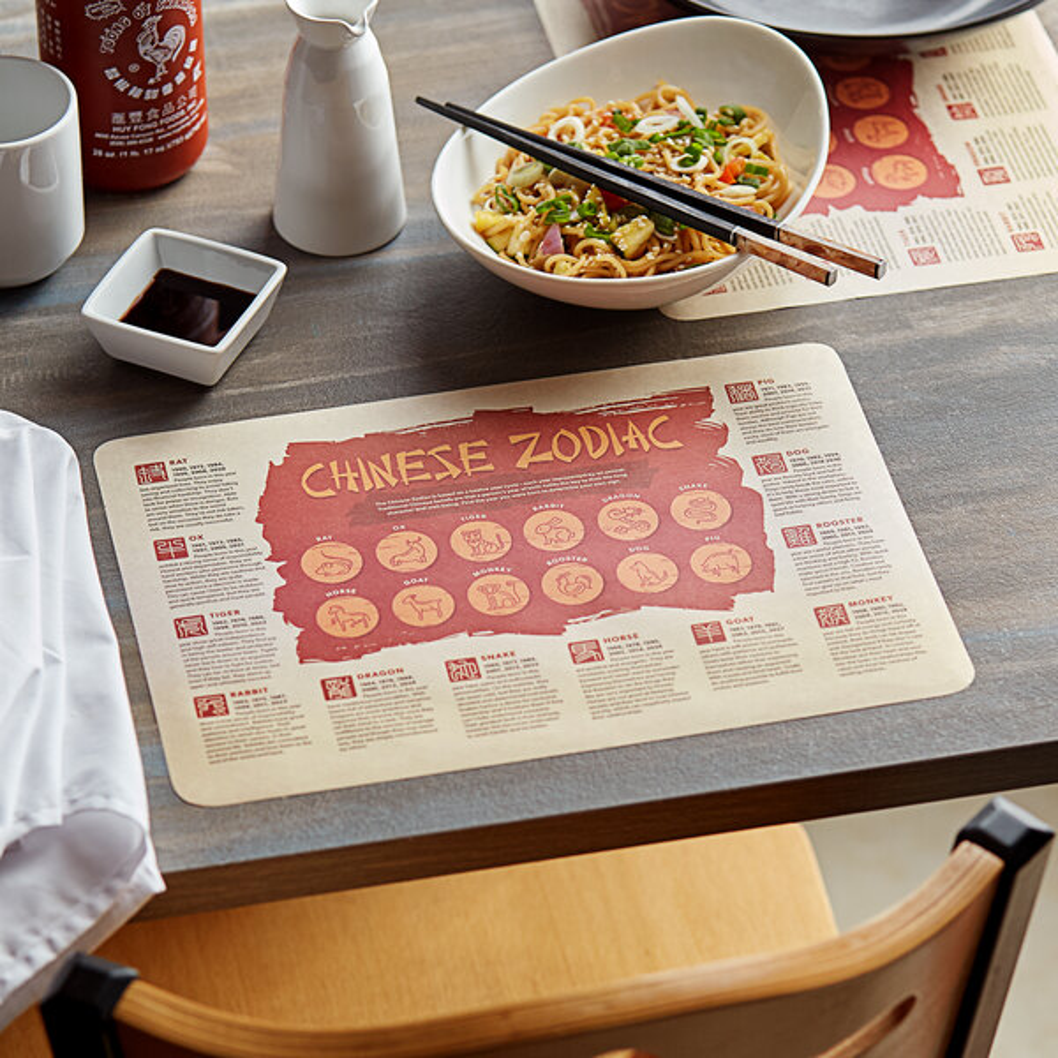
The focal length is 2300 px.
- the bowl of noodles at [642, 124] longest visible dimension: 20.0 centimetres
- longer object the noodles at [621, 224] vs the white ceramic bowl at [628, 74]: the white ceramic bowl
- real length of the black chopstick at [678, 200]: 23.5 centimetres
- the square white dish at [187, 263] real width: 7.4 centimetres
